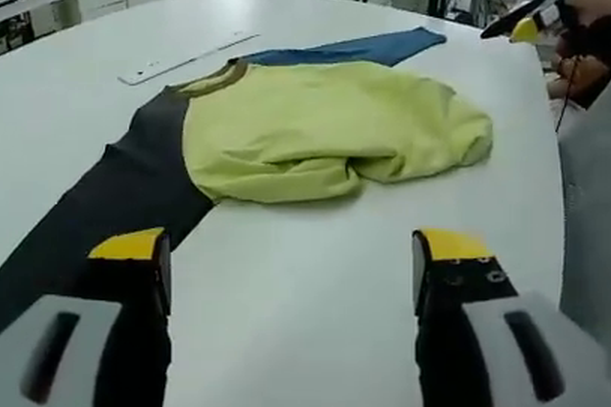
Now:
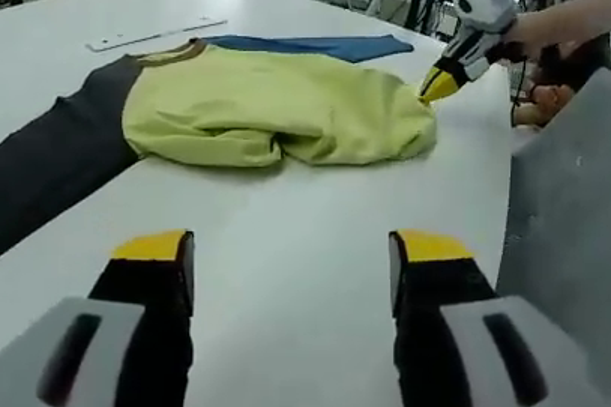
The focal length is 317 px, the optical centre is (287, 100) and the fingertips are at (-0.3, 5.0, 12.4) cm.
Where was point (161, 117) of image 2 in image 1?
[228, 156]
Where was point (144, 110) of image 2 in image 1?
[206, 149]
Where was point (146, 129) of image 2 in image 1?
[216, 172]
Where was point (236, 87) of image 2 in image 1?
[292, 111]
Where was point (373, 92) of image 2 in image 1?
[430, 98]
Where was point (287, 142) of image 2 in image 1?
[360, 165]
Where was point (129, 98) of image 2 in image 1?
[185, 137]
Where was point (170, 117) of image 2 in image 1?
[236, 155]
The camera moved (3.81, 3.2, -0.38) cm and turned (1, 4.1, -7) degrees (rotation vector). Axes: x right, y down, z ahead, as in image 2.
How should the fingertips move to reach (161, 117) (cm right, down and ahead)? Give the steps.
Match in image 1: (228, 156)
Lens distortion: small
Corrected for the turn = (228, 156) rotated by (-1, -4.1, 7) degrees = (197, 154)
Disparity in y = 154 - 117 = 37 px
Pixels from centre = 154 - 100 = 54 px
Depth = (focal length * move down - pixels from centre * move ahead) / disparity = (317 * 3.2 - 54 * (-0.38)) / 37 = (1014.4 - (-20.52)) / 37 = 1034.92 / 37 = 28.0 cm
Right of the camera ~ -11.8 cm
Down from the camera ~ 1.6 cm
Offset = (right, down, depth) - fingertips = (-11.8, 1.6, 28.0) - (-0.3, 5.0, 12.4) = (-11.5, -3.4, 15.6) cm
Between the fingers? no
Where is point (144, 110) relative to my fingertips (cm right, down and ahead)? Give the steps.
Match in image 1: (206, 149)
Lens distortion: small
Corrected for the turn = (206, 149) rotated by (-1, -4.1, 7) degrees = (175, 144)
Disparity in y = 144 - 110 = 34 px
Pixels from centre = 144 - 100 = 44 px
Depth = (focal length * move down - pixels from centre * move ahead) / disparity = (317 * 3.2 - 44 * (-0.38)) / 34 = (1014.4 - (-16.72)) / 34 = 1031.12 / 34 = 30.3 cm
Right of the camera ~ -14.7 cm
Down from the camera ~ 1.0 cm
Offset = (right, down, depth) - fingertips = (-14.7, 1.0, 30.3) - (-0.3, 5.0, 12.4) = (-14.4, -4.0, 17.9) cm
Between the fingers? no
